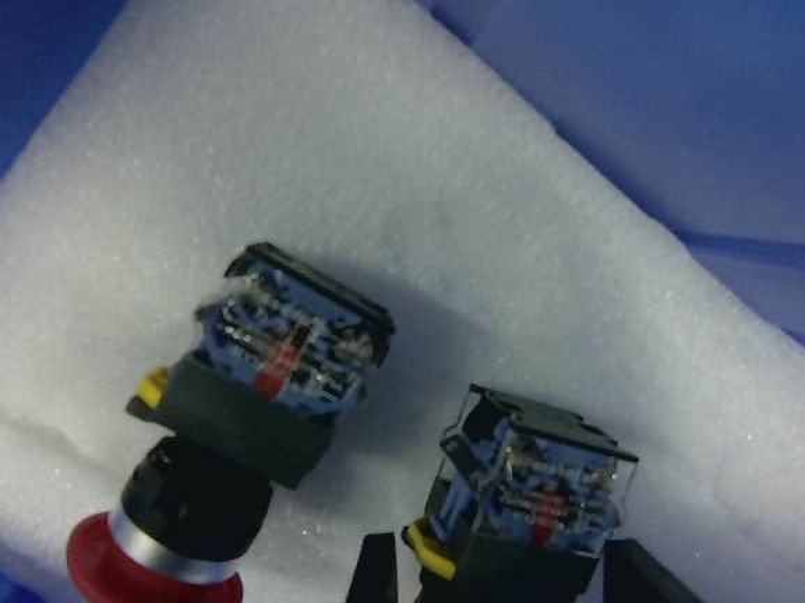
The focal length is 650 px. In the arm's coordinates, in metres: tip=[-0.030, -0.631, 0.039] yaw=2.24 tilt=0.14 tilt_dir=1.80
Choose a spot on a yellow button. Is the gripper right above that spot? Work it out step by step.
Yellow button: at (431, 550)
Spot straight below the gripper: (500, 569)
Offset right in the image ≈ -0.018 m
Offset up in the image ≈ 0.013 m
Image right, in the arm's axes = (cos(yaw), sin(yaw)) = (cos(2.24), sin(2.24)) = (-0.620, 0.784)
Image up, in the arm's axes = (-sin(yaw), cos(yaw)) = (-0.784, -0.620)
Move = offset right × image right + offset up × image up = -0.018 × (-0.620, 0.784) + 0.013 × (-0.784, -0.620) = (0.001, -0.022) m
New position = tip + move = (-0.030, -0.631) + (0.001, -0.022) = (-0.029, -0.653) m
Length of the move = √(0.001² + (-0.022)²) = 0.022 m
Lined up (within 0.02 m)? 0.022 ≥ 0.02, so no
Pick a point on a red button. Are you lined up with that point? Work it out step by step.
Red button: at (258, 420)
Spot straight below the gripper: (500, 569)
Offset right in the image ≈ -0.052 m
Offset up in the image ≈ 0.046 m
Image right, in the arm's axes = (cos(yaw), sin(yaw)) = (cos(2.24), sin(2.24)) = (-0.620, 0.784)
Image up, in the arm's axes = (-sin(yaw), cos(yaw)) = (-0.784, -0.620)
Move = offset right × image right + offset up × image up = -0.052 × (-0.620, 0.784) + 0.046 × (-0.784, -0.620) = (-0.004, -0.069) m
New position = tip + move = (-0.030, -0.631) + (-0.004, -0.069) = (-0.034, -0.700) m
Length of the move = √((-0.004)² + (-0.069)²) = 0.069 m
Lined up (within 0.02 m)? 0.069 ≥ 0.02, so no
